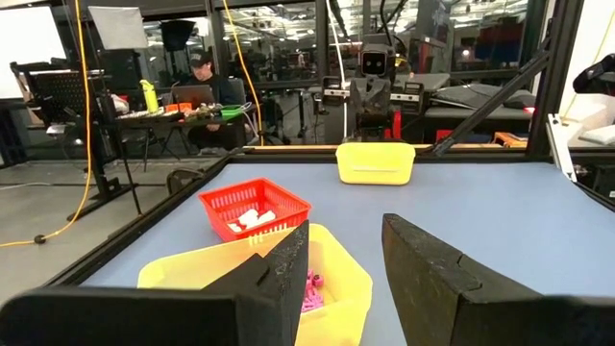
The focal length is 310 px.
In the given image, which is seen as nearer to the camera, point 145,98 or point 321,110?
point 321,110

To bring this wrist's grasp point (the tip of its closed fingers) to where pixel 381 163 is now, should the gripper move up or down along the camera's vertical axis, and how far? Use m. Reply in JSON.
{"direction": "up", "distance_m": 0.046}

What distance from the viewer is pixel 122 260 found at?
0.41 m

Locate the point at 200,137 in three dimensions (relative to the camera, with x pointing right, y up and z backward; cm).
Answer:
(-94.7, 33.3, -267.9)

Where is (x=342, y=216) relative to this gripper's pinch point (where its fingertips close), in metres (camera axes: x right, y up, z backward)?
(0.042, -0.046, -0.395)

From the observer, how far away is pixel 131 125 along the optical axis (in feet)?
6.89

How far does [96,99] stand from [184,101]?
560mm

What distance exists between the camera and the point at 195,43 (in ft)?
10.90

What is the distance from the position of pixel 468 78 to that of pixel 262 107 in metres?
2.21

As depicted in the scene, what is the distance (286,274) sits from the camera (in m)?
0.07

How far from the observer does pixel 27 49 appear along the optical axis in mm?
3179

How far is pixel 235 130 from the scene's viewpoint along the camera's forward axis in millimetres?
2321

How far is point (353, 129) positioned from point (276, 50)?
2745mm

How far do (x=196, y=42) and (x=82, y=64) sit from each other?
164.9 centimetres

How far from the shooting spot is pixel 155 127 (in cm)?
208.9

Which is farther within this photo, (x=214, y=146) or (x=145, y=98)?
(x=214, y=146)

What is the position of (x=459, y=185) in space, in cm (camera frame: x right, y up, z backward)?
(28.5, -1.8, -59.0)

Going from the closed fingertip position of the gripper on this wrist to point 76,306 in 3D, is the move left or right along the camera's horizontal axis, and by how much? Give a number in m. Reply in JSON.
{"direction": "left", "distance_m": 0.037}

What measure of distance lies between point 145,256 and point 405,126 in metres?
0.88

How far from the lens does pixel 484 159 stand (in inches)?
27.54

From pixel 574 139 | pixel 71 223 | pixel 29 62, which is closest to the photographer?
pixel 574 139

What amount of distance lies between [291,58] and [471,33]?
1872 millimetres

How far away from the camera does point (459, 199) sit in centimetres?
53.8

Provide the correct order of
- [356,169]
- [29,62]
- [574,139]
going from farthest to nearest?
[29,62], [574,139], [356,169]

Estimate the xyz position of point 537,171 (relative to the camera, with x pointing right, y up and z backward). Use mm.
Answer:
(469, 10, -635)

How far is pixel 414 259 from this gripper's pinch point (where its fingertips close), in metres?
0.04

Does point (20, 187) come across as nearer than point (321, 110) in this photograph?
No
